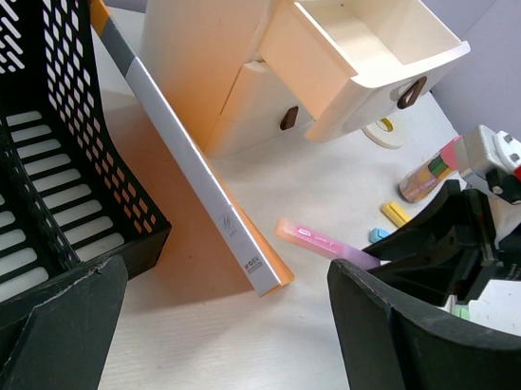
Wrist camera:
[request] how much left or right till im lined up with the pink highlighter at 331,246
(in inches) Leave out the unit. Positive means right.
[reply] 3.9
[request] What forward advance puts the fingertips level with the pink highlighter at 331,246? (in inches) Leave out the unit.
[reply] 5.6
